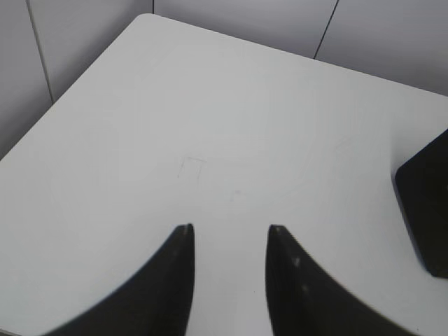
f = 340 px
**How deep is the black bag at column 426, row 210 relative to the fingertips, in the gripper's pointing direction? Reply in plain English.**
Roughly 247 mm ahead of the tips.

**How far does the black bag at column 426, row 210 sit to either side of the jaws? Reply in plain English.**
Just about 223 mm right.

